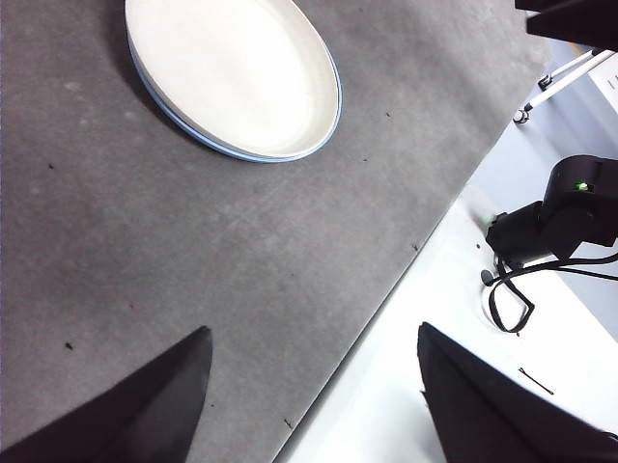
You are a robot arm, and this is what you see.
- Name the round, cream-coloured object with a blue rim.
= A plate or shallow dish
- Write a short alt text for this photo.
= Gripper above a grey tabletop with a plate
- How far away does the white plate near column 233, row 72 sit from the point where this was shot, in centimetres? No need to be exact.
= 41
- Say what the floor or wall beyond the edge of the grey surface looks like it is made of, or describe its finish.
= It looks like a smooth, pale, whitish material, but exactly what it is made of isn't clear.
